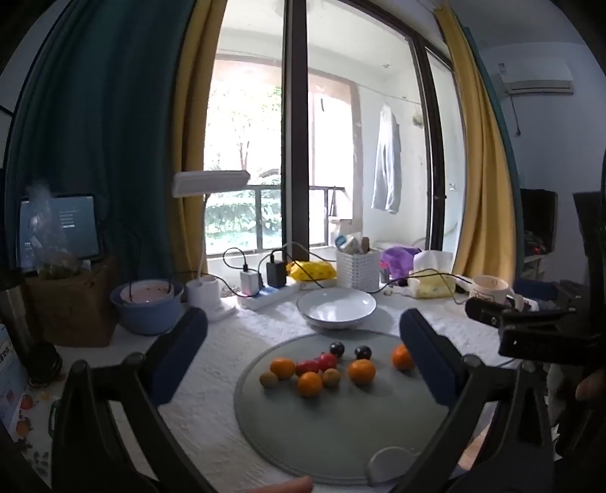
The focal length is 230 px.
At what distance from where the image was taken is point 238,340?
1.311ft

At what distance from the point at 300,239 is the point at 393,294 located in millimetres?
328

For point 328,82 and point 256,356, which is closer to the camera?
point 256,356

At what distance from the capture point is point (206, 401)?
0.783 ft

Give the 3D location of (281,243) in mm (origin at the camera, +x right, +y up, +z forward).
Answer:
(-65, 5, 769)

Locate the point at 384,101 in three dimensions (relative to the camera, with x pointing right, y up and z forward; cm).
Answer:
(68.5, 118.0, 155.5)

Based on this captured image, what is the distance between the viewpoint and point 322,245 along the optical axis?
8.273ft

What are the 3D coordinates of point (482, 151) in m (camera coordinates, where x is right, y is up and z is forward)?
(0.970, 0.502, 0.885)

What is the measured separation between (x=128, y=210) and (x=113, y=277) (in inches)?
6.65

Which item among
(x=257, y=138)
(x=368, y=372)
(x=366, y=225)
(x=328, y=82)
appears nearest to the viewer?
(x=368, y=372)

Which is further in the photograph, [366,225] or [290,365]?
[366,225]

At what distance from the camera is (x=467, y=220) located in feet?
3.287

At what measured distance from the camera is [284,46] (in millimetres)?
624

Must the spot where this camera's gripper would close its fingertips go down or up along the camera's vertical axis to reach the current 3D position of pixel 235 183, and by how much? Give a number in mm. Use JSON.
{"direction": "up", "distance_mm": 150}

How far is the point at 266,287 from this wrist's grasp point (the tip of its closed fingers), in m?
0.496

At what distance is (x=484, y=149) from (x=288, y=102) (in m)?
1.038

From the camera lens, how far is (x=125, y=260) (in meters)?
0.471

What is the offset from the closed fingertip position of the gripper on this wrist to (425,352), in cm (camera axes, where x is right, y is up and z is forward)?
(5.3, -1.1, -4.9)

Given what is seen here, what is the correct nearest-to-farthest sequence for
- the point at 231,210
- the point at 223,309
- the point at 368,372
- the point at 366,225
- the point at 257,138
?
the point at 368,372 → the point at 223,309 → the point at 257,138 → the point at 231,210 → the point at 366,225

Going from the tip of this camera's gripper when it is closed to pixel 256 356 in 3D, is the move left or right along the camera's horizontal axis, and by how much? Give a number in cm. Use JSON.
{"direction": "left", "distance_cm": 7.6}

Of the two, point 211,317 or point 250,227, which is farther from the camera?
point 250,227

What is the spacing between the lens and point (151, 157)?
41.3 centimetres

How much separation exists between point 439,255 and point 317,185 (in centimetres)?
189.0

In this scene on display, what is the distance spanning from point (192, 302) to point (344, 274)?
15.34 inches

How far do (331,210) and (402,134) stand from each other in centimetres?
111.5

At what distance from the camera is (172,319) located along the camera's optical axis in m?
0.400

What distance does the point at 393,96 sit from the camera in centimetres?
149.3
